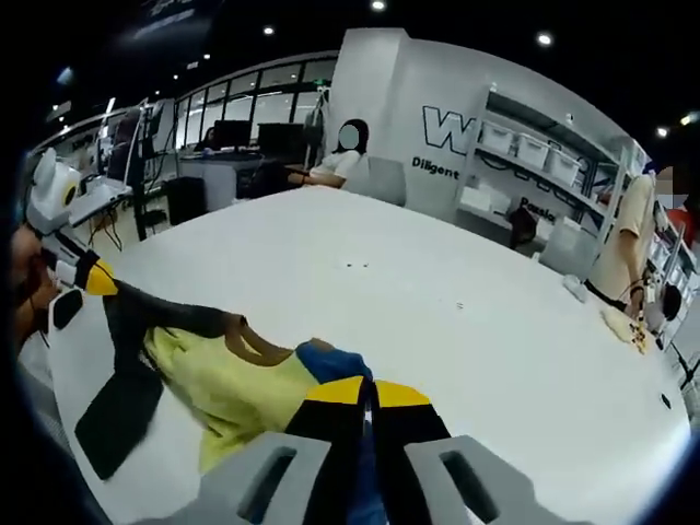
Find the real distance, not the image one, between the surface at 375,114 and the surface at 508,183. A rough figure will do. 157cm
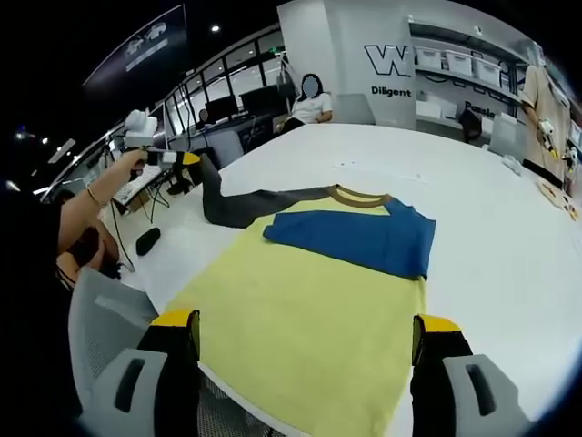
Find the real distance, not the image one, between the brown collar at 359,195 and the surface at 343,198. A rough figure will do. 4cm
